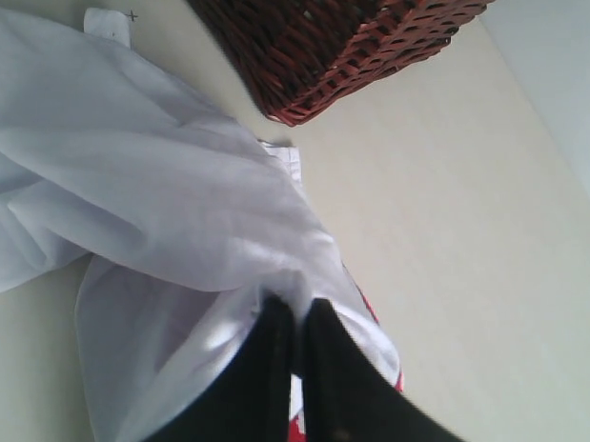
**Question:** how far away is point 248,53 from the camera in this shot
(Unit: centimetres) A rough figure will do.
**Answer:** 37

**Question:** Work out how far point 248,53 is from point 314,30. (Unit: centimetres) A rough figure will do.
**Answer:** 8

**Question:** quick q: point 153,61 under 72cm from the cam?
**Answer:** Yes

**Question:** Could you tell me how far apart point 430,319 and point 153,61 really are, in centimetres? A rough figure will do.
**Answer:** 32

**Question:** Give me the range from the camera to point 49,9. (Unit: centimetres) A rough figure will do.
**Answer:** 36

